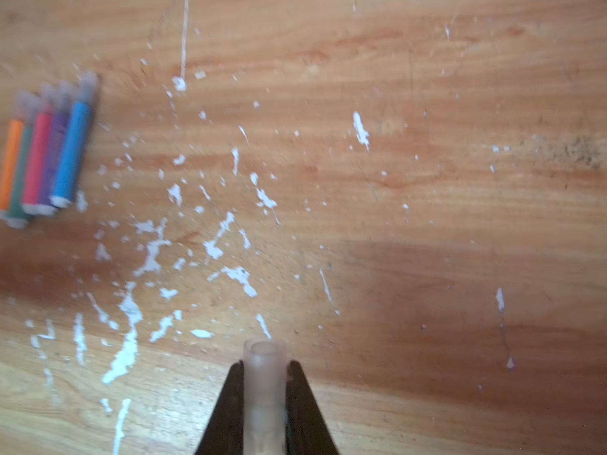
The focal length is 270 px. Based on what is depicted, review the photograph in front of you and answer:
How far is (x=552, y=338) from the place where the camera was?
17.8 centimetres

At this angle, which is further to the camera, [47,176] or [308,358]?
[47,176]

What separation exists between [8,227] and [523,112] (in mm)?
446

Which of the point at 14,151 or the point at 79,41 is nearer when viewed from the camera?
the point at 14,151

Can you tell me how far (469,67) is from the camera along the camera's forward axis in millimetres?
224

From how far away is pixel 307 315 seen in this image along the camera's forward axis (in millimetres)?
189

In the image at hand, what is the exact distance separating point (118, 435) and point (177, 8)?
1.224 feet

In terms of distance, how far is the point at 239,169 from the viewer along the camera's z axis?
219 mm

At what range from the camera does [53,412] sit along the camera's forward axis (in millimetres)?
184

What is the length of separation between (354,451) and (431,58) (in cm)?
26.7

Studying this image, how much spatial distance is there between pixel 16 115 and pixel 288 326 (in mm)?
343

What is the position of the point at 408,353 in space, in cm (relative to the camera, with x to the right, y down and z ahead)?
(6.3, 7.3, 18.0)

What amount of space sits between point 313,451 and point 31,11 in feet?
1.74

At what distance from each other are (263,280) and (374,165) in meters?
0.12

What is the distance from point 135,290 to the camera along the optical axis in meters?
0.20

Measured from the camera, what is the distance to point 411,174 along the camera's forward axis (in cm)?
20.7

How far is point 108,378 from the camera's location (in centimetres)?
18.7

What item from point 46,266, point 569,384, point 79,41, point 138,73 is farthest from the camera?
point 79,41

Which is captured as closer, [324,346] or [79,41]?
[324,346]

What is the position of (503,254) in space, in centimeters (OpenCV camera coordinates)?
(12.4, 1.6, 19.1)

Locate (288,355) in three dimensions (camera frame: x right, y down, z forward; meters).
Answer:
(-0.011, 0.080, 0.183)

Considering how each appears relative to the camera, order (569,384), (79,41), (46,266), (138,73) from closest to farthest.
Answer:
(569,384), (46,266), (138,73), (79,41)

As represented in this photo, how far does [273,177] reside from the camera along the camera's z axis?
8.46 inches
